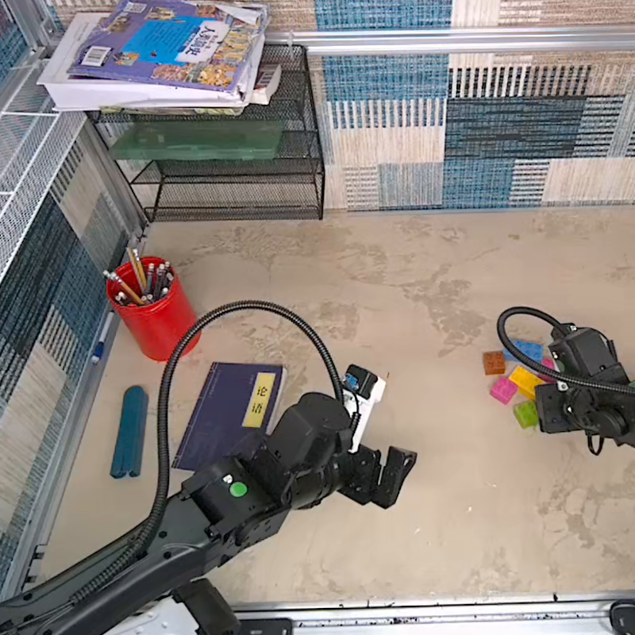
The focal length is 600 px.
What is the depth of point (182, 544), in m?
0.51
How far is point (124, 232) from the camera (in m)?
1.25
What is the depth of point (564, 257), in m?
1.18
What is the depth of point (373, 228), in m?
1.22
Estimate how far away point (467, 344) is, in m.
1.04
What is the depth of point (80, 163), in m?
1.08
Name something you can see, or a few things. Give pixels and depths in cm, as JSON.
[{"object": "black wire shelf rack", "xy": [265, 157], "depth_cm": 96.2}]
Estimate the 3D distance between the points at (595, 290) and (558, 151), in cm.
27.9
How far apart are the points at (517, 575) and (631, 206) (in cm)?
79.0
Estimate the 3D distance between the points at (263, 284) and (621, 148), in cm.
74.0
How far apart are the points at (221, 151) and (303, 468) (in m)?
0.56
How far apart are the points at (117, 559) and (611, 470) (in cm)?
68.7
